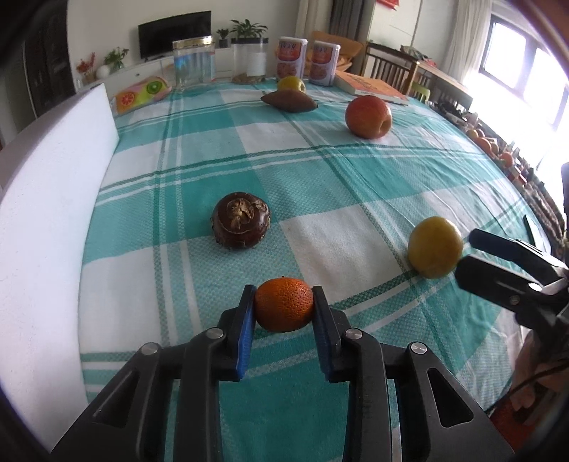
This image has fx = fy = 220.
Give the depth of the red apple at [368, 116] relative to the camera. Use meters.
0.242 m.
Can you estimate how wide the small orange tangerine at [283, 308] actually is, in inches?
1.2 in.
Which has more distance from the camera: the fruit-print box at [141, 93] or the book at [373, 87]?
The book.
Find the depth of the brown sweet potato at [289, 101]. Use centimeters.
29.2 cm.
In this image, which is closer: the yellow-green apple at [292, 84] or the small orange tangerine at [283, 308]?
The small orange tangerine.
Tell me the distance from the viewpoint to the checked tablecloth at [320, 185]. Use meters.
0.205 m.
